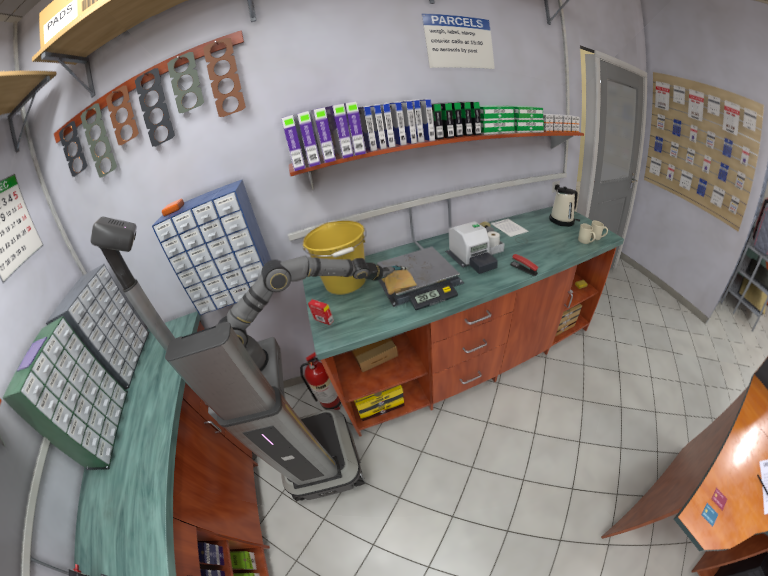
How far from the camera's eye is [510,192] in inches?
65.59

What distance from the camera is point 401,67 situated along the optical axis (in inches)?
42.82

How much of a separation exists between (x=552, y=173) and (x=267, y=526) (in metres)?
2.861

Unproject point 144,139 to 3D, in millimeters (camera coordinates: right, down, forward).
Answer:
(-1077, -668, 875)

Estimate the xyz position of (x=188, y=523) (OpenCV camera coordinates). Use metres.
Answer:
(-0.714, 0.860, 0.641)

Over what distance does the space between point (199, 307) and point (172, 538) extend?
3.312ft

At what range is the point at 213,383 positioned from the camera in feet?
2.206

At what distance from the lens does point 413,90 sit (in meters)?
1.169

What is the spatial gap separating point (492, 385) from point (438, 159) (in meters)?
1.430

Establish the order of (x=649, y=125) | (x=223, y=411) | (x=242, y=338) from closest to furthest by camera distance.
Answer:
1. (x=223, y=411)
2. (x=242, y=338)
3. (x=649, y=125)

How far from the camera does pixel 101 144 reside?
0.777m

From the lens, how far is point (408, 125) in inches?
42.87

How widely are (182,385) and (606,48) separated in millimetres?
3403

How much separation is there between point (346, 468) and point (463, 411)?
80.2 cm

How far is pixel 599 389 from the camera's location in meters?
1.521

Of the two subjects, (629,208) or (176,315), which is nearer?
(176,315)

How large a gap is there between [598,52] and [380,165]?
1756 millimetres

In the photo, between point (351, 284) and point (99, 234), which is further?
point (351, 284)

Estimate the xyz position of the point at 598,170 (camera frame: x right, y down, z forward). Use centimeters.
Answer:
(162.6, -89.1, 166.4)

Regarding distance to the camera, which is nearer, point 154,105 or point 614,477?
point 154,105

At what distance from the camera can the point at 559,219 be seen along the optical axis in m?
1.584

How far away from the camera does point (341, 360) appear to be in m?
1.620

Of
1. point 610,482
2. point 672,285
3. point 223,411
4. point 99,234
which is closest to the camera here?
point 99,234
